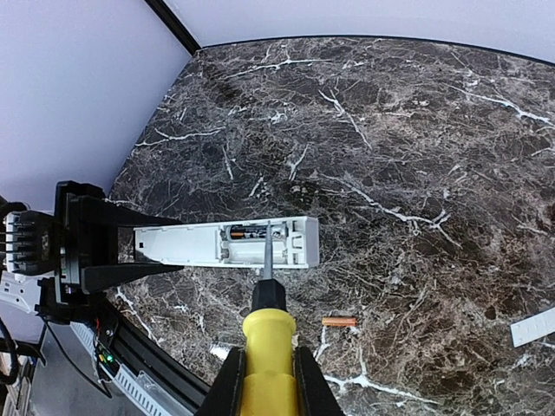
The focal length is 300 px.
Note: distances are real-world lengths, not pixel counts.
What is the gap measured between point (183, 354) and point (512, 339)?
46.6 cm

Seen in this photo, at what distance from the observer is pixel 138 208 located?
1.976ft

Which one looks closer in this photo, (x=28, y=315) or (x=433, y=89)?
(x=433, y=89)

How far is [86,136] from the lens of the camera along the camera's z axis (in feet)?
2.07

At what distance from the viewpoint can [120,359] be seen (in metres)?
0.47

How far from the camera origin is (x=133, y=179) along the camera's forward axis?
651 mm

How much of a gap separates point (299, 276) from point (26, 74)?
2.298 ft

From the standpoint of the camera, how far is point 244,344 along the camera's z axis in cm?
39.1

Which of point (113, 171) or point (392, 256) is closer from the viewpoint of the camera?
point (392, 256)

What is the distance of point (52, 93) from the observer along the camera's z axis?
52.6 cm

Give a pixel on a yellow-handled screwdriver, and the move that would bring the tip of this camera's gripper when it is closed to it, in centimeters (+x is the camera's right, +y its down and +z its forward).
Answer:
(269,339), offset (0.0, -1.1, -0.6)

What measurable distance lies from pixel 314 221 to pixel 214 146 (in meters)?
0.44

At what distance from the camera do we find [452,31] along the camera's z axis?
0.44 metres

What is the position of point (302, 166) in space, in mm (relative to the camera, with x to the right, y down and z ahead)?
(53, -66, 468)

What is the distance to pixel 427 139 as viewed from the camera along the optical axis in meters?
0.40

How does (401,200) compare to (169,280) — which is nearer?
(401,200)

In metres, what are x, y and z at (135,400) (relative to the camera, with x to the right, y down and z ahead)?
(-0.237, 0.342, 0.416)

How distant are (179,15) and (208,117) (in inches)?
15.60
